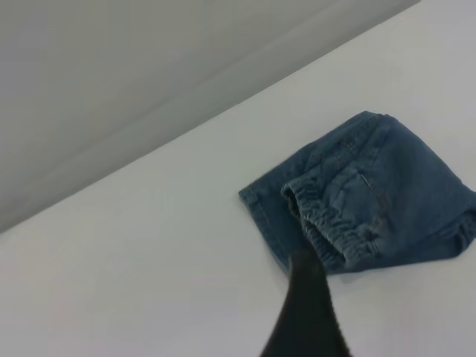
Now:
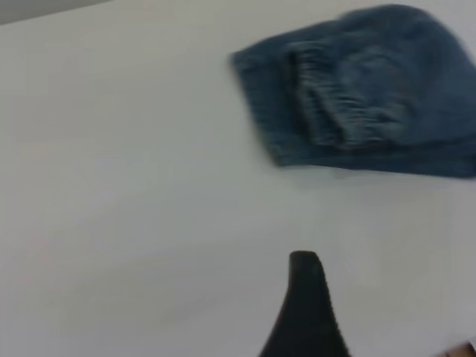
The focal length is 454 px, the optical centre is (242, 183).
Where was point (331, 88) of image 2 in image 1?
[324, 217]
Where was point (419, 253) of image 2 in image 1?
[426, 337]
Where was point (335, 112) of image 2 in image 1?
[332, 240]
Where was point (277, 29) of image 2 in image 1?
[269, 154]
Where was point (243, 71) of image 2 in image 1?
[252, 204]
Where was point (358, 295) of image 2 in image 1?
out of view
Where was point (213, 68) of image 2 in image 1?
[226, 203]
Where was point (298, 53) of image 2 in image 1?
[294, 192]
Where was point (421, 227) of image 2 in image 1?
[423, 312]
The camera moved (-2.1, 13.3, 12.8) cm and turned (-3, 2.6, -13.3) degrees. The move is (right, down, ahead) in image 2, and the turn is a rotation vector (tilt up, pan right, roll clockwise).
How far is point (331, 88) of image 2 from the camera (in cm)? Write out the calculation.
Match in image 1: (324, 217)
Lens distortion: small
Without the rotation = (324, 217) rotated by (3, -2.6, 13.3) degrees = (296, 209)
Parallax in y = 209 − 88 = 121 px
Pixels from centre = 209 − 183 = 26 px
Depth = (focal length × move down − pixels from centre × move ahead) / parallax = (454 × 13.3 − 26 × 12.8) / 121 = (6038.2 − 332.8) / 121 = 5705.4 / 121 = 47.2 cm
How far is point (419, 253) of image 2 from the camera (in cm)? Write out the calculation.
Match in image 1: (426, 337)
Lens distortion: small
Without the rotation = (426, 337) rotated by (3, -2.6, 13.3) degrees = (364, 343)
Parallax in y = 343 − 253 = 90 px
Pixels from centre = 343 − 183 = 160 px
Depth = (focal length × move down − pixels from centre × move ahead) / parallax = (454 × 13.3 − 160 × 12.8) / 90 = (6038.2 − 2048) / 90 = 3990.2 / 90 = 44.3 cm
